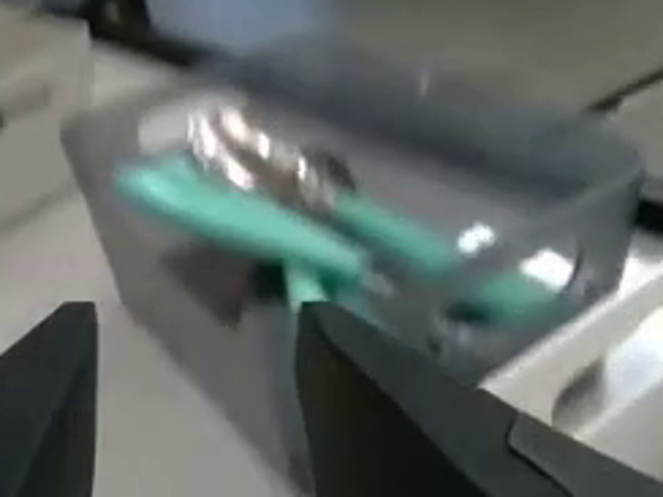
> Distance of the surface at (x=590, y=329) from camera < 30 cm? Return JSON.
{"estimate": true}
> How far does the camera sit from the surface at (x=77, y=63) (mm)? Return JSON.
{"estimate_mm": 470}
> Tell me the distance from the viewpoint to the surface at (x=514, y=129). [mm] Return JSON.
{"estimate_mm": 357}
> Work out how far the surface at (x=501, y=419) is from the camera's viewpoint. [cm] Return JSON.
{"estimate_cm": 8.2}
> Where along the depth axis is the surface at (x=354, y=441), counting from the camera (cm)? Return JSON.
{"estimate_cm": 9.2}
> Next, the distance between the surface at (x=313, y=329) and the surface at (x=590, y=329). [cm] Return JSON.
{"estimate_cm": 14.0}
